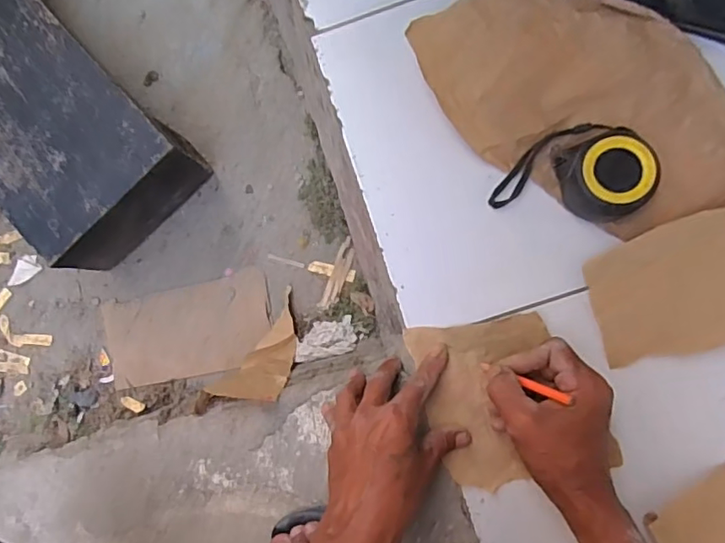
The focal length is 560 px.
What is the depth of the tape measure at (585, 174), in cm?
48.5
